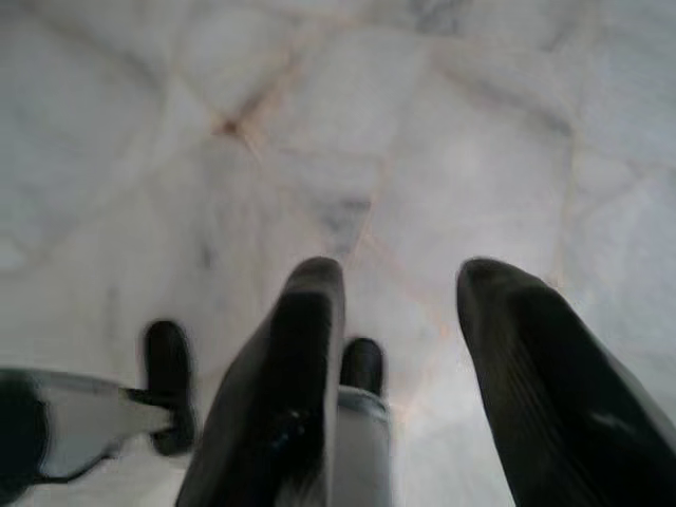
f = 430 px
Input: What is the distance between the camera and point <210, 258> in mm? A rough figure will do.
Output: approx. 678 millimetres
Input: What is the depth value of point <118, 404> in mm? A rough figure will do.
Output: approx. 441 millimetres
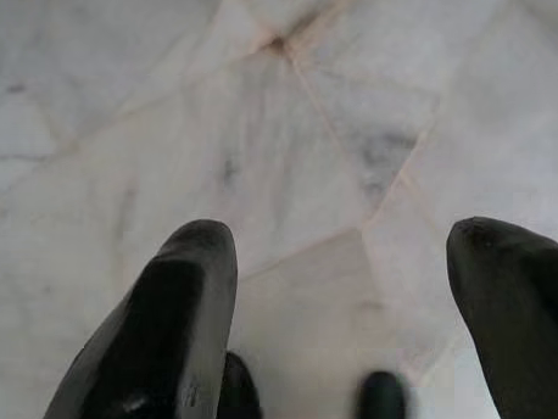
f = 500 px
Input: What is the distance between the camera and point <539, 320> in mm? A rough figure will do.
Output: approx. 67 millimetres
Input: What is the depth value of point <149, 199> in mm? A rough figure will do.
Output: approx. 755 millimetres
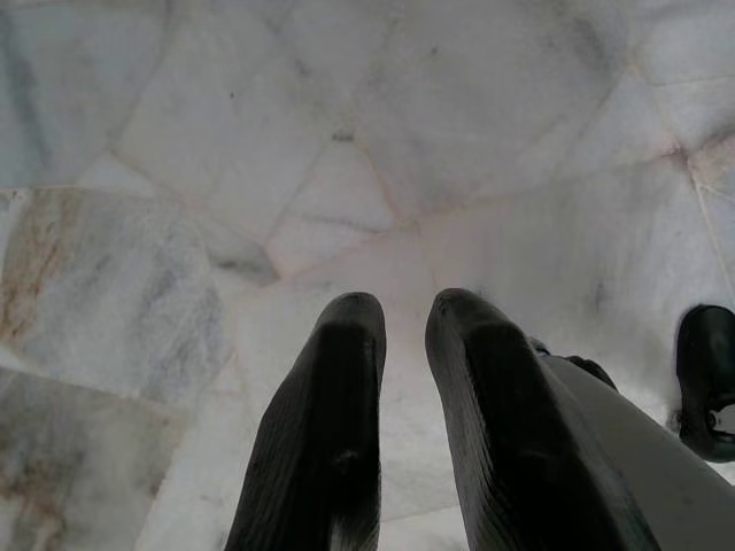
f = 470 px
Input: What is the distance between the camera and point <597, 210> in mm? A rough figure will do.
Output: approx. 637 millimetres
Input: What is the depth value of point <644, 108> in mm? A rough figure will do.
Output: approx. 632 millimetres
